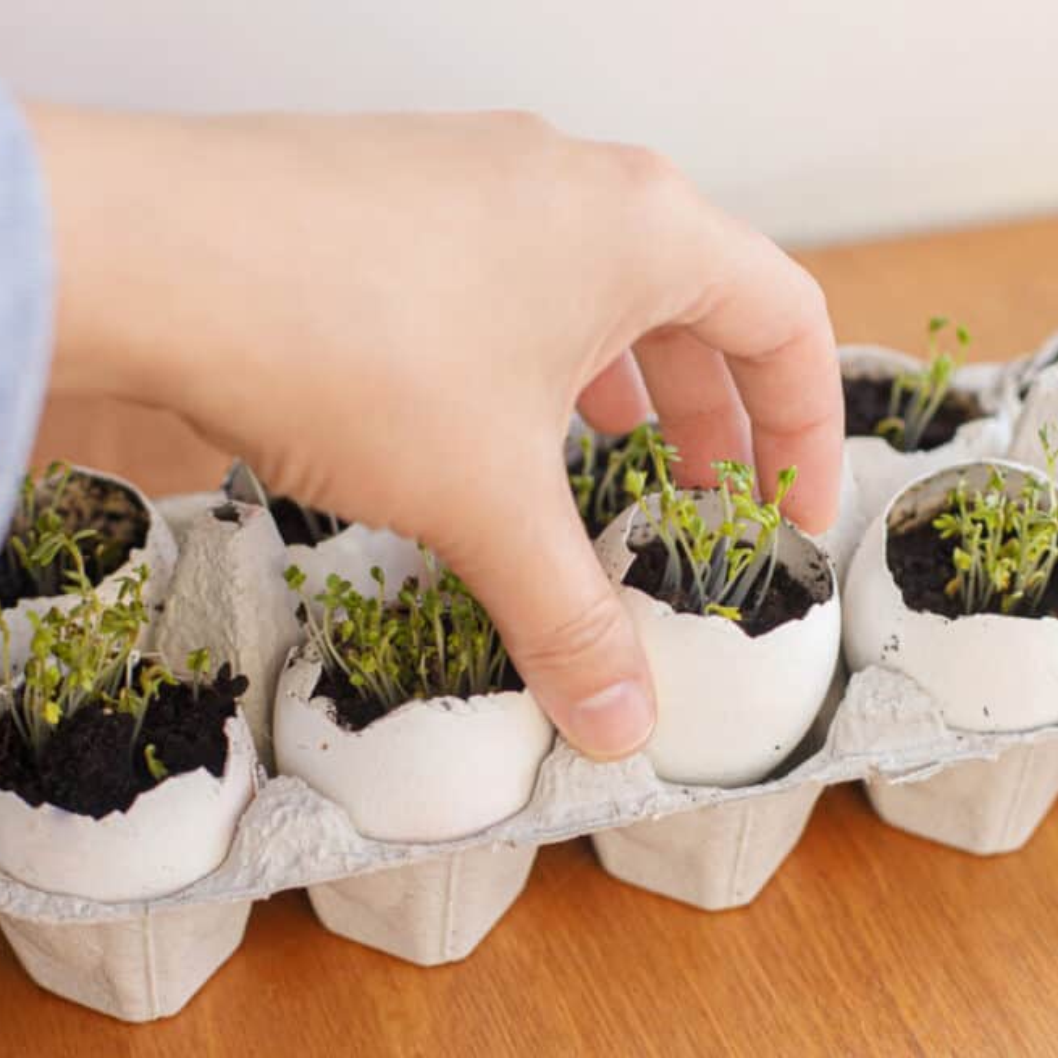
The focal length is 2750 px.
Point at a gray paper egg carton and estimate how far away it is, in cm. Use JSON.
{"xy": [621, 793], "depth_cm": 44.1}
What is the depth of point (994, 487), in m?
0.476
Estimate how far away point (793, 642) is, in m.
0.440
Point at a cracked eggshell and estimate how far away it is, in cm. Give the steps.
Location: (730, 664)
Edges: (700, 496), (763, 777)
Apparent size = sqrt((763 - 700)^2 + (777 - 496)^2) = 288 px
True size: about 4.6 cm
Distance = focal length * true size / apparent size = 2750 * 4.6 / 288 = 43.9 cm
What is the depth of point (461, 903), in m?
0.449
